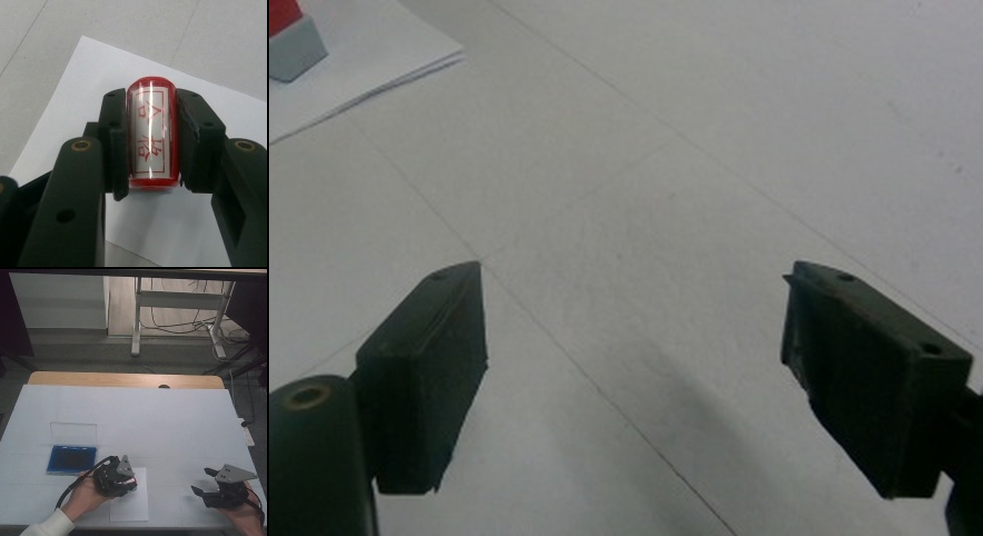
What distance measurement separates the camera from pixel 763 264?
0.160 m

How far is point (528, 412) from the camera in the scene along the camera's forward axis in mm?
123

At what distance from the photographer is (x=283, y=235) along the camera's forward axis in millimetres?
143

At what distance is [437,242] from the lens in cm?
14.9

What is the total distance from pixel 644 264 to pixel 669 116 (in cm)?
7.3

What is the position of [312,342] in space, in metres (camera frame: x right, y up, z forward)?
(-0.086, -0.020, 0.126)

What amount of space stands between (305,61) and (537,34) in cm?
9.7

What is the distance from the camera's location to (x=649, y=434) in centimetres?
12.4

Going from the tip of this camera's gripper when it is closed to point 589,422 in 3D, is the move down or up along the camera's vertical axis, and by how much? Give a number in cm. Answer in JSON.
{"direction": "down", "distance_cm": 3.3}

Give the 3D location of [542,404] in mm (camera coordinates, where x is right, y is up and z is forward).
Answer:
(-22, -36, 125)

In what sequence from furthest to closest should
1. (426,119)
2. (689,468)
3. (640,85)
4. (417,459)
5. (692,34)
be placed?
(692,34) → (640,85) → (426,119) → (689,468) → (417,459)

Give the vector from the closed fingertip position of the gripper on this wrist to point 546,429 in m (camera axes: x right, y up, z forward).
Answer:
(-0.021, -0.035, 0.009)

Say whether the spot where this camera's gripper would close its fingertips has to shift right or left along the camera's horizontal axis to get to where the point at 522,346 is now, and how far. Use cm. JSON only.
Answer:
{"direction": "left", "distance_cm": 3.0}

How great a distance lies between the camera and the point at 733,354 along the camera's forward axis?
0.460 feet

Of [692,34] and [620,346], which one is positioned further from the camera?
[692,34]

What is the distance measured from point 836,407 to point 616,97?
0.502 ft

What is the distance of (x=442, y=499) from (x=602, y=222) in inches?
3.66

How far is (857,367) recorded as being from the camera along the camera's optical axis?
79 mm

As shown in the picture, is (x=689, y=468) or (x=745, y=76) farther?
(x=745, y=76)

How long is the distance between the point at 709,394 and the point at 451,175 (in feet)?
0.366

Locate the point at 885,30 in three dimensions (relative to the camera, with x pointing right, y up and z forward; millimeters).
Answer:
(130, 119, 251)

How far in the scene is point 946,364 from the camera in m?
0.068

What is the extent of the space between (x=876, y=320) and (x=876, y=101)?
0.580 feet

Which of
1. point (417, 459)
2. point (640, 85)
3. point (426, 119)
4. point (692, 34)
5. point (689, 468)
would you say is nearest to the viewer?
point (417, 459)

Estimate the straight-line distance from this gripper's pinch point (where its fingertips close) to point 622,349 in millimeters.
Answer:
29

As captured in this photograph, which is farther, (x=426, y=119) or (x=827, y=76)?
(x=827, y=76)

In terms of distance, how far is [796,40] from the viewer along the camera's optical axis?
237 mm
